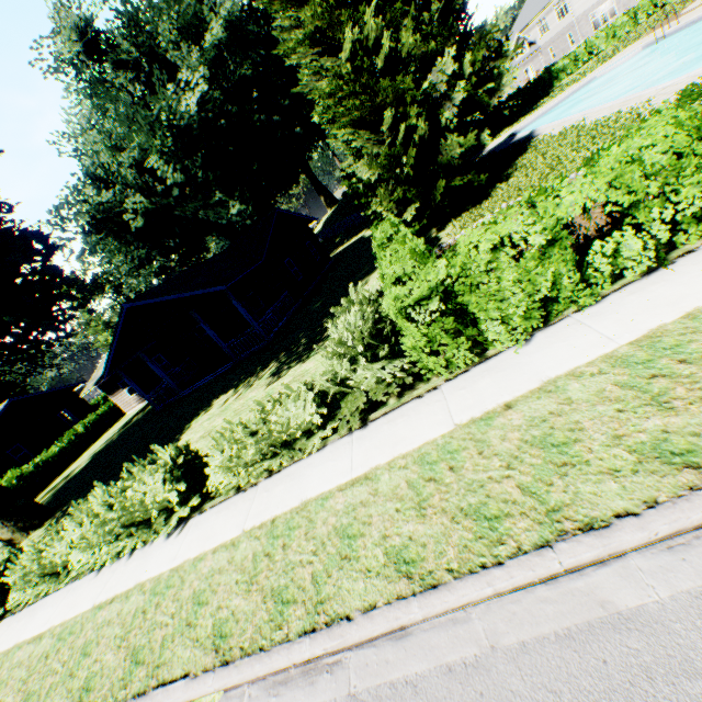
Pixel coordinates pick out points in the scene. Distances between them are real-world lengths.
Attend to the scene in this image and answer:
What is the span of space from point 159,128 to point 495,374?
2709 cm

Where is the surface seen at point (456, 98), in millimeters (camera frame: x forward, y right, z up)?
(29562, 8915, 21294)

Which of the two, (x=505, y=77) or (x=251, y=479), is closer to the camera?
(x=251, y=479)

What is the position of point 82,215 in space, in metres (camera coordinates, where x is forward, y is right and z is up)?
(27.64, -21.12, 10.67)

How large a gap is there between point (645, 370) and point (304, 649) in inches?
183

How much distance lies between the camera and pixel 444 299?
584 centimetres

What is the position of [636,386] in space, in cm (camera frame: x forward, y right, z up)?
(372, 303, -38)

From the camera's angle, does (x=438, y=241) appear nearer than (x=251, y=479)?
No

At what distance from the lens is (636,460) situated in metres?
3.15

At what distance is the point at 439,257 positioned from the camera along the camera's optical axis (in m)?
12.4

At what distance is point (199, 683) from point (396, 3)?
3900 cm

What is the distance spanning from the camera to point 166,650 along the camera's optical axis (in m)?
4.76

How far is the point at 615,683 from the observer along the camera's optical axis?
2268 millimetres

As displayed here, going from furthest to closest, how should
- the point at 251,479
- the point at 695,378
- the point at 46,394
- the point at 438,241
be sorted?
the point at 46,394, the point at 438,241, the point at 251,479, the point at 695,378

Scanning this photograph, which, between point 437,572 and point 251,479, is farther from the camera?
point 251,479

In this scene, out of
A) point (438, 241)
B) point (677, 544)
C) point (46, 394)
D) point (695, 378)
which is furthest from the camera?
point (46, 394)

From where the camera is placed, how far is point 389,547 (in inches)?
156

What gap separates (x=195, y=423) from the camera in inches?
556

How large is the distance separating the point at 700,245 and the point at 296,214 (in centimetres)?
2606

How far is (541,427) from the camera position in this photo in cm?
403

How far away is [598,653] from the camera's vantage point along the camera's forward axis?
242 cm

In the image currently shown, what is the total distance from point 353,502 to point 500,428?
7.28 ft

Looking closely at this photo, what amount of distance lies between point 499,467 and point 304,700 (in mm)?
2967
